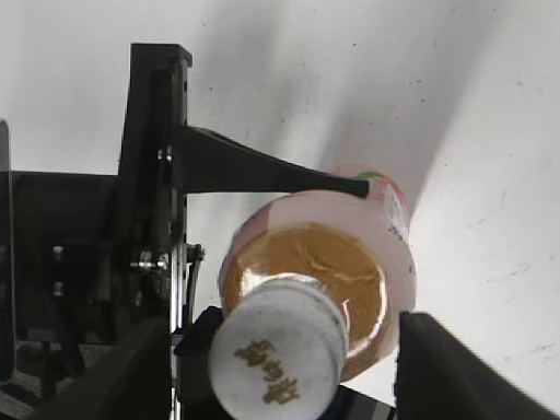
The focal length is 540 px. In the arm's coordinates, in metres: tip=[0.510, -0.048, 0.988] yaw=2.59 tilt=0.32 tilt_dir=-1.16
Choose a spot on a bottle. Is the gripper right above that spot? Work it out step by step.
Bottle: pixel (375, 234)
Spot straight below the gripper: (285, 355)
Error right in the picture ≈ 0.016 m
Error up in the picture ≈ 0.018 m
Picture right, in the arm's axes = (cos(yaw), sin(yaw)) = (cos(2.59), sin(2.59)) = (-0.852, 0.524)
Picture up, in the arm's axes = (-sin(yaw), cos(yaw)) = (-0.524, -0.852)
Move = error right × picture right + error up × picture up = 0.016 × (-0.852, 0.524) + 0.018 × (-0.524, -0.852) = (-0.023, -0.007) m
Target = tip + move = (0.510, -0.048) + (-0.023, -0.007) = (0.487, -0.055) m
Length of the move = √((-0.023)² + (-0.007)²) = 0.024 m
Lined up (within 0.02 m)? 0.024 ≥ 0.02, so no
